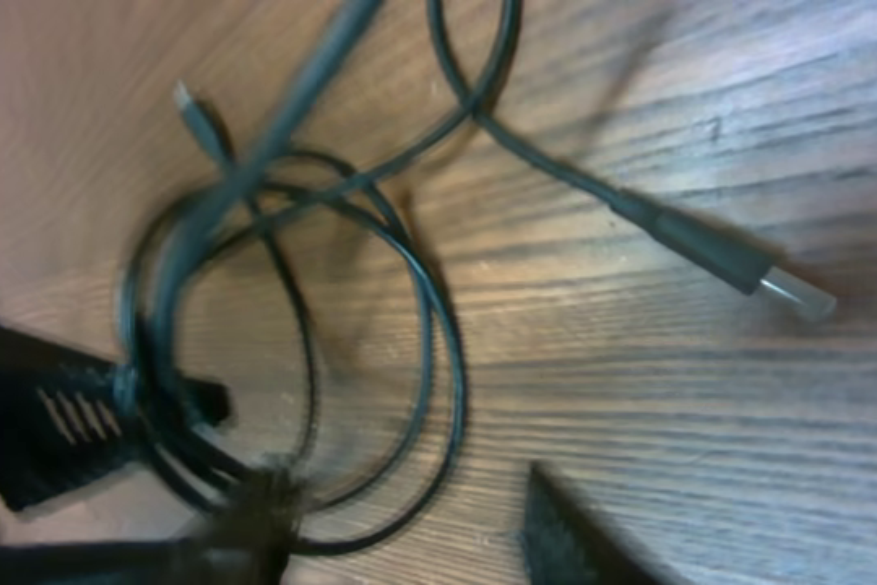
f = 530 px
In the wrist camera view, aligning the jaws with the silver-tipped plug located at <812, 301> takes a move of 8.7 centimetres right and 2.1 centimetres up.
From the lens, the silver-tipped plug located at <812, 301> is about 11.4 centimetres away.
